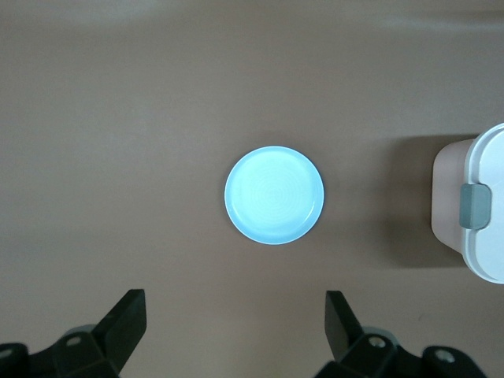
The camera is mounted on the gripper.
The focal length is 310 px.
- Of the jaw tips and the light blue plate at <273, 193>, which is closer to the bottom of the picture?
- The jaw tips.
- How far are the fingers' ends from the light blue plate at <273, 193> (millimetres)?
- 427mm.
